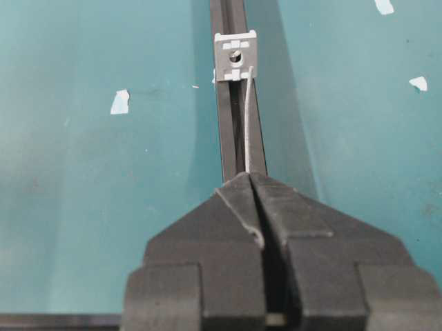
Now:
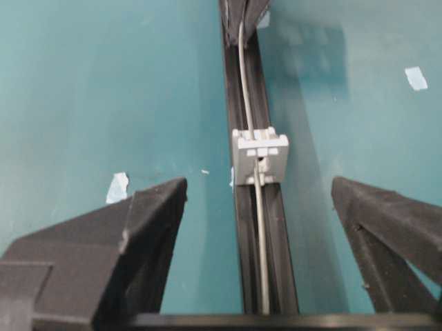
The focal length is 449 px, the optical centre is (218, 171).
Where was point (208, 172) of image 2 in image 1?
[197, 87]
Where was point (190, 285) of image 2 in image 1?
[183, 173]
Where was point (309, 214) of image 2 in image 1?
[285, 116]
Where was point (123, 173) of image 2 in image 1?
[125, 90]
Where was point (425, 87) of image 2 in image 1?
[391, 11]
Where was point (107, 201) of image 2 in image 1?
[111, 113]
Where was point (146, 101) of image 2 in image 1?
[142, 32]
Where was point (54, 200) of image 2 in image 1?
[65, 113]
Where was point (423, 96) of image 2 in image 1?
[389, 21]
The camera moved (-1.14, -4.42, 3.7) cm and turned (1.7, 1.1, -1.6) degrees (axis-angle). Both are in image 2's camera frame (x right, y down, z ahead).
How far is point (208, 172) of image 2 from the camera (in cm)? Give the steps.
Same point in image 1: (197, 87)
Lens distortion: small
Corrected for the turn = (197, 87) rotated by (-1.7, -1.1, 1.6) degrees = (191, 100)
Parallax in y = 100 - 172 = -72 px
Pixels from centre = 100 - 171 = -71 px
Depth = (focal length * move down - pixels from centre * move ahead) / parallax = (449 * (-4.42) - (-71) * 3.7) / (-72) = (-1984.58 - (-262.7)) / (-72) = -1721.88 / (-72) = 23.9 cm
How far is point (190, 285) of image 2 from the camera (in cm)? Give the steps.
Same point in image 1: (183, 173)
Lens distortion: small
Corrected for the turn = (183, 173) rotated by (-1.7, -1.1, 1.6) degrees = (174, 185)
Parallax in y = 185 - 285 = -100 px
Pixels from centre = 185 - 171 = 14 px
Depth = (focal length * move down - pixels from centre * move ahead) / parallax = (449 * (-4.42) - 14 * 3.7) / (-100) = (-1984.58 - 51.8) / (-100) = -2036.38 / (-100) = 20.4 cm
